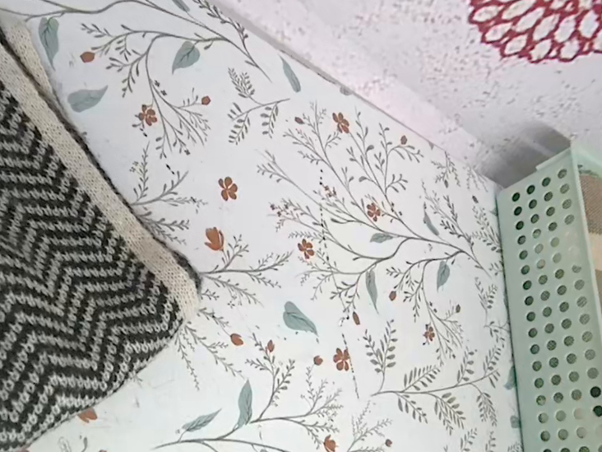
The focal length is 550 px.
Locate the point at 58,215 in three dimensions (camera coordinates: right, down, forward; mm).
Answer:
(-128, -5, 280)

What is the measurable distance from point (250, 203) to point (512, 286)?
0.290 metres

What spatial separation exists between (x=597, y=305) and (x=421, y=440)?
202 millimetres

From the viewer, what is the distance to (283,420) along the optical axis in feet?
1.122

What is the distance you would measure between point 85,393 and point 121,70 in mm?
203

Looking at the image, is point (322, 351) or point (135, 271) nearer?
point (135, 271)

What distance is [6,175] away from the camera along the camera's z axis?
10.68 inches

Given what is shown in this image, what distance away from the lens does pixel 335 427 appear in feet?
1.198

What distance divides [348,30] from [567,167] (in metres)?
0.240

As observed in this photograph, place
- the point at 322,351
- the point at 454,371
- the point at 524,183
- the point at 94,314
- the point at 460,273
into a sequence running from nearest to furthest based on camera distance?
the point at 94,314
the point at 322,351
the point at 454,371
the point at 460,273
the point at 524,183

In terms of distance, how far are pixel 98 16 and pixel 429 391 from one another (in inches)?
13.56

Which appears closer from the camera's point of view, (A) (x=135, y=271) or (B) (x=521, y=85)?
(A) (x=135, y=271)

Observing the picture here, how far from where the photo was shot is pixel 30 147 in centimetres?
28.1

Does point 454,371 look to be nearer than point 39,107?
No

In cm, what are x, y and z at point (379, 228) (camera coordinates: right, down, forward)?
(5.9, 0.5, 46.3)

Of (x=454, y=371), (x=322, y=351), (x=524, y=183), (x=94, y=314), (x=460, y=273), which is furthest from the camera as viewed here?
(x=524, y=183)

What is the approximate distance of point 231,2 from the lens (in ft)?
1.467

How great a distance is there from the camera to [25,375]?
0.743ft

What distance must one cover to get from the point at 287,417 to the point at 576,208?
13.59 inches

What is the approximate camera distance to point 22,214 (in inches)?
10.64

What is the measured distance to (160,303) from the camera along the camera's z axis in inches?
10.86

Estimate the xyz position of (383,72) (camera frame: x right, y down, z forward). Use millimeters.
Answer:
(67, -121, 528)

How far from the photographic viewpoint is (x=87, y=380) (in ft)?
0.804
